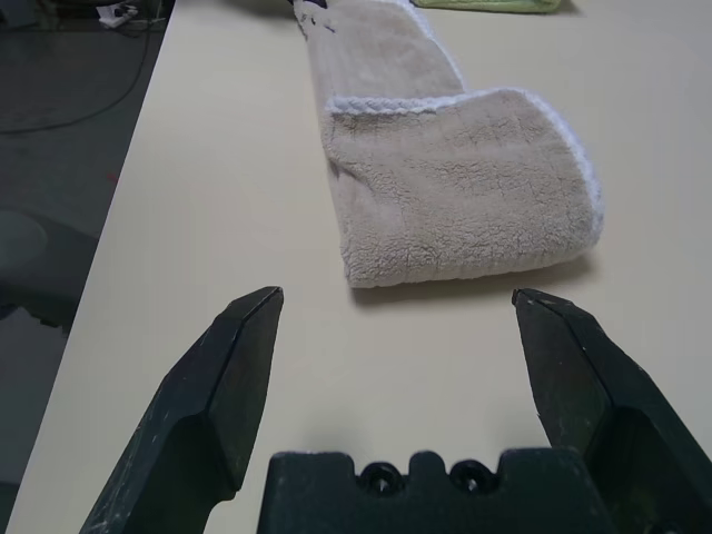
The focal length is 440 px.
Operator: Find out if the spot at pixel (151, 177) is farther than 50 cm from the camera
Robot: No.
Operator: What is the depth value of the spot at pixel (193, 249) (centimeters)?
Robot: 24.0 cm.
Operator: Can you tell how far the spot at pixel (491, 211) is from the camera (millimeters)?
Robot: 221 mm.
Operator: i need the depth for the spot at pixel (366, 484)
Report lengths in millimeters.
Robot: 61 mm.
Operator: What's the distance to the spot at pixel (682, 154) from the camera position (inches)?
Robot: 12.8 in.
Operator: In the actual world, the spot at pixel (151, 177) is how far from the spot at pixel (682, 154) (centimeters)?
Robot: 37.9 cm.
